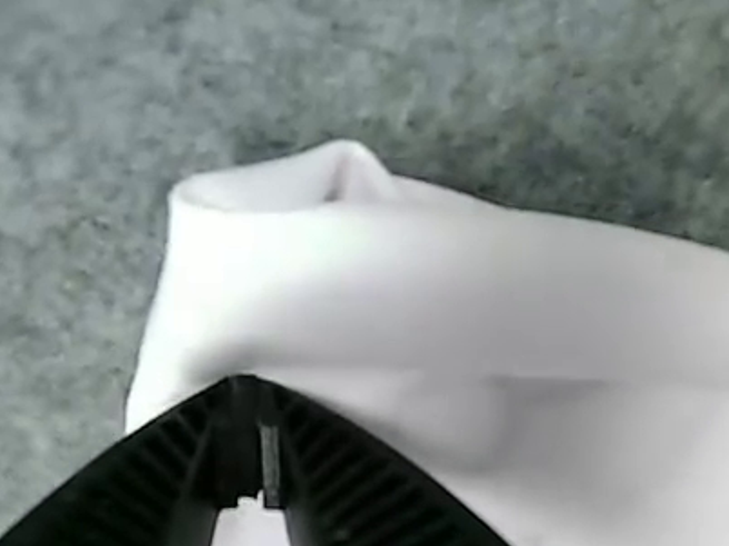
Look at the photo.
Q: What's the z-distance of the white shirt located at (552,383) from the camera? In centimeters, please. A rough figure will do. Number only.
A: 12
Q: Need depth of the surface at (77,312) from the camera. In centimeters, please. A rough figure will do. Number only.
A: 12
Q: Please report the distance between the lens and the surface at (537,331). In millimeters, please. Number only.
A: 121
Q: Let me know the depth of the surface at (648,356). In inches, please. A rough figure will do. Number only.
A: 5
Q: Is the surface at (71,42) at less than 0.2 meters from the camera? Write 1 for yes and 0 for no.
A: 1
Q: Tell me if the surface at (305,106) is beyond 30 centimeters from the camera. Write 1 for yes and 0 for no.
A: 0
